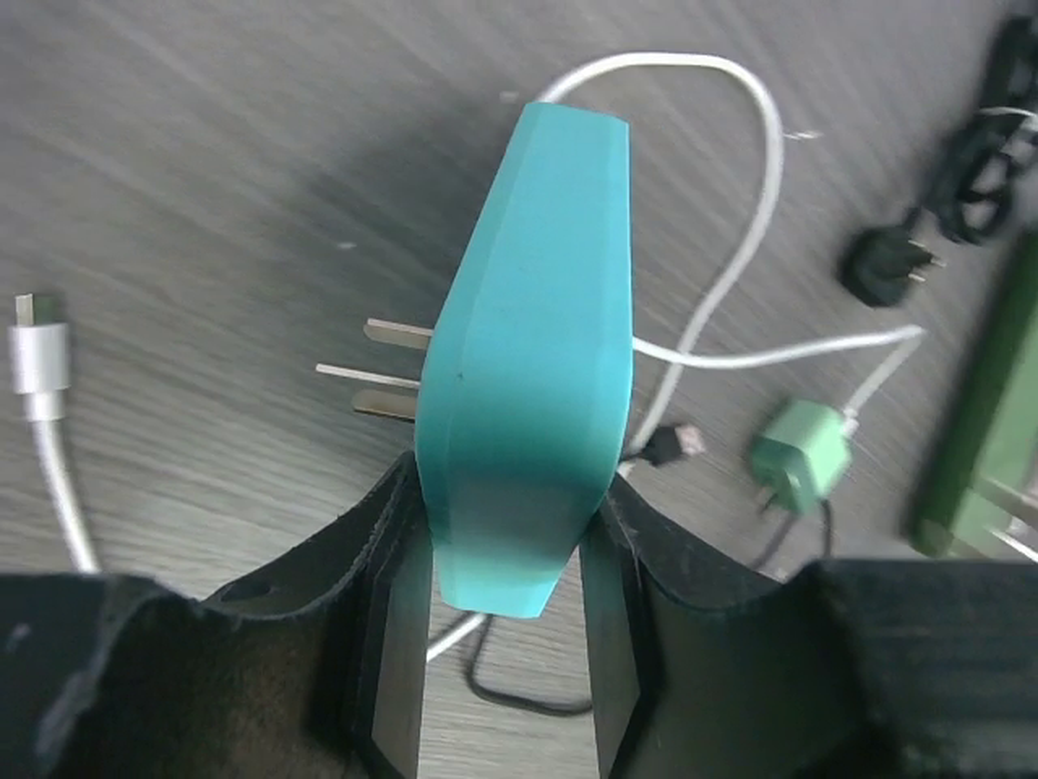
Camera directions only: what left/right, up/down and forward/back move takes the teal socket block @ (x=802, y=453) to the black plug @ (x=884, y=260)? In inches, please. Count right and up and forward as positive. Format: JSON
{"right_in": 1.8, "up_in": 3.7, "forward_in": 0.4}
Is the teal socket block @ (x=802, y=453) skinnier than 3 inches? Format: JSON
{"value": true}
